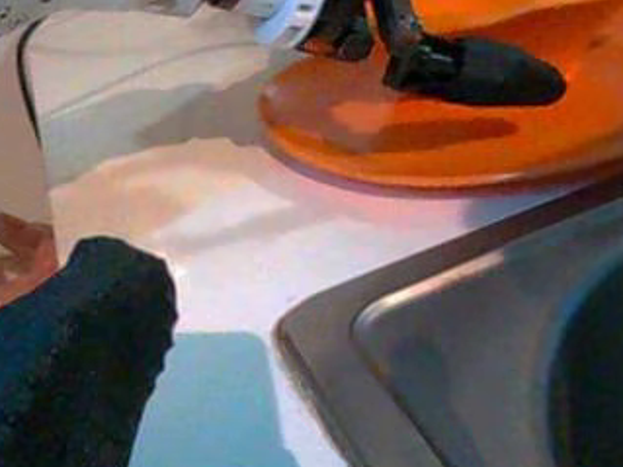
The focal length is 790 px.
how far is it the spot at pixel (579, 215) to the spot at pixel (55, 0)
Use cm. 19.3 centimetres
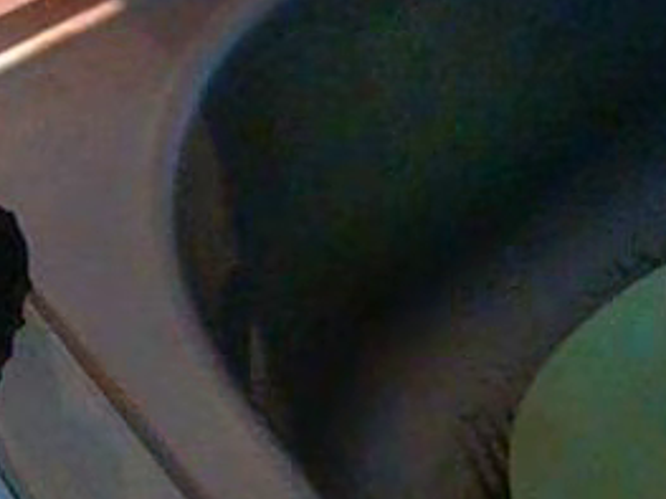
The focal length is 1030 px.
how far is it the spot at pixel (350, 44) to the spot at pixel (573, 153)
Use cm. 11.9 centimetres
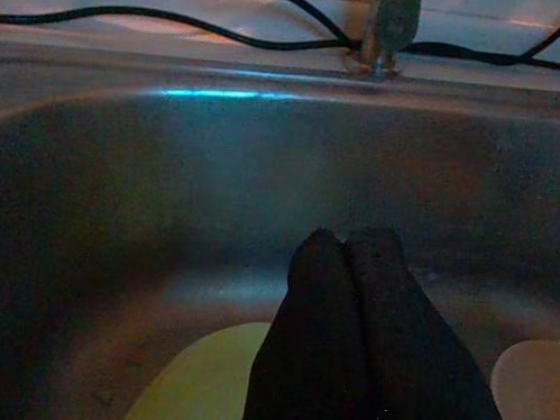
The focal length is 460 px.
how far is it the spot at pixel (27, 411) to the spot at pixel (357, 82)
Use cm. 26.8 centimetres
